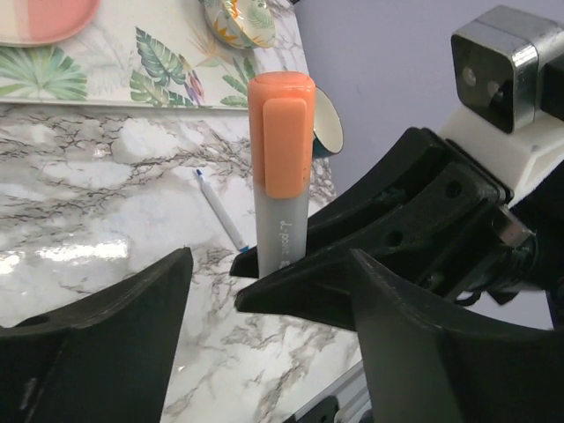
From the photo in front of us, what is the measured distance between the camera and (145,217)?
329 millimetres

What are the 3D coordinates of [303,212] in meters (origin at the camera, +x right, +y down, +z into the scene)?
(0.008, -0.001, 0.148)

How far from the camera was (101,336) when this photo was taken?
7.8 cm

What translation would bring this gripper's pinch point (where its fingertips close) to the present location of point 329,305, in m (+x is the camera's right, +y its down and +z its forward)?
(0.029, 0.027, 0.027)

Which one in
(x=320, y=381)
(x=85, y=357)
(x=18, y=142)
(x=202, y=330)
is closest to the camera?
(x=85, y=357)

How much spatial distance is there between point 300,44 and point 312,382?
0.616m

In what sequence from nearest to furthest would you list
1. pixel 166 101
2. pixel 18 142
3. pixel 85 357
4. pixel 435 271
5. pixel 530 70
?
pixel 85 357
pixel 530 70
pixel 435 271
pixel 18 142
pixel 166 101

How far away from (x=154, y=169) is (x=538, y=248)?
32.5 cm

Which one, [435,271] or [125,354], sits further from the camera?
[435,271]

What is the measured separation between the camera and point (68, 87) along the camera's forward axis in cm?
29.4

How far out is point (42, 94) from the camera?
27.6cm

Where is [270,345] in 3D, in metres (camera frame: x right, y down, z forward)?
(-0.017, 0.157, 0.420)

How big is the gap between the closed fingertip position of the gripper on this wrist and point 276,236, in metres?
0.010

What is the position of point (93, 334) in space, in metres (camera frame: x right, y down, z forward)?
(-0.042, 0.026, 0.075)

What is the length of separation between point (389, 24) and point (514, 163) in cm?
60.6

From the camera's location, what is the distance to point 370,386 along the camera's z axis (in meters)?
0.116

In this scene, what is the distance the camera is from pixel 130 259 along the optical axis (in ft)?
1.008

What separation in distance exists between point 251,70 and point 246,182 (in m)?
0.185

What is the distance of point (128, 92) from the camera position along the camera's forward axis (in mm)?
340

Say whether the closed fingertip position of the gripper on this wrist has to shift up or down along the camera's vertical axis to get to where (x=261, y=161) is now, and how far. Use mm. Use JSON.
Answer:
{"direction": "up", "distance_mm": 38}

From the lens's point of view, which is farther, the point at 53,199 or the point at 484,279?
the point at 53,199

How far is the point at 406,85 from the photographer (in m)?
0.626

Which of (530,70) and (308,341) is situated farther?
(308,341)

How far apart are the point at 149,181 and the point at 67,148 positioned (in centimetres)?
7.7

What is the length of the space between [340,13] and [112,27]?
52.0 centimetres

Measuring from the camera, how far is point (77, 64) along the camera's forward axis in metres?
0.304

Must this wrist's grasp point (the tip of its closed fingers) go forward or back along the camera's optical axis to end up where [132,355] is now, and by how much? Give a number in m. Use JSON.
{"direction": "back", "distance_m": 0.056}
